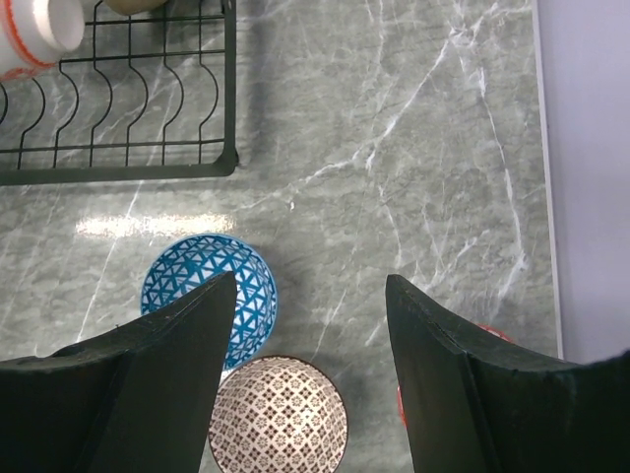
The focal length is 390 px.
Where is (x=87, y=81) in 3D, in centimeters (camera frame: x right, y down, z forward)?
(-24.6, -16.0, 40.0)

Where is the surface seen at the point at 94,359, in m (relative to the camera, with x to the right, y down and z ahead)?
(-0.039, 0.021, 0.066)

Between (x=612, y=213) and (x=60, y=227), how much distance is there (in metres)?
0.524

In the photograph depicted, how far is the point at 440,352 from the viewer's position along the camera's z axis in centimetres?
7.9

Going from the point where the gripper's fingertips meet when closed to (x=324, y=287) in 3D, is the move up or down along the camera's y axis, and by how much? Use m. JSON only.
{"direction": "down", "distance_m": 0.034}

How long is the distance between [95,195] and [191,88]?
0.148 metres

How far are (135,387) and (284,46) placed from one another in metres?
0.402

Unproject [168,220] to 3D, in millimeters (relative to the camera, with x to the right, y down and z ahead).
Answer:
(-156, -14, 392)

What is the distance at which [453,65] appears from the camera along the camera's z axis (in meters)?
0.403

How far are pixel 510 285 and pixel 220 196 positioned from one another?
0.305 meters

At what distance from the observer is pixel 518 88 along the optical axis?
401 millimetres

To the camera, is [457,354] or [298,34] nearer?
[457,354]

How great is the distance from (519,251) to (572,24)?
0.749 ft

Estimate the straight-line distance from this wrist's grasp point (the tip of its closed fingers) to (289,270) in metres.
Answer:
0.240

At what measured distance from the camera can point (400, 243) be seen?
389 mm

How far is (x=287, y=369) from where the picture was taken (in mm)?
335

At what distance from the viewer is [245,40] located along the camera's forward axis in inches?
15.92

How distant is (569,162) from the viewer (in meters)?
0.384

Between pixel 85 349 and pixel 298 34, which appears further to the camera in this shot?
pixel 298 34

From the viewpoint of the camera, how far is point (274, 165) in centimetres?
39.5

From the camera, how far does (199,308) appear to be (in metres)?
0.107

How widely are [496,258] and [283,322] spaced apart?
0.729 feet

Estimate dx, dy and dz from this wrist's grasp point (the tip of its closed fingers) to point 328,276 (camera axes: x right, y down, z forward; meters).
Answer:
(0.011, 0.023, 0.238)

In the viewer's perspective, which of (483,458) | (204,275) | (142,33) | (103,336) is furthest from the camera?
(142,33)

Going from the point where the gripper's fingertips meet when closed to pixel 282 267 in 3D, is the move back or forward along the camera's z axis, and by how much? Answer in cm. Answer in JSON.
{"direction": "forward", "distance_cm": 23.8}

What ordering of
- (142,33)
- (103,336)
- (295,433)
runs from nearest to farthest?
(103,336), (295,433), (142,33)
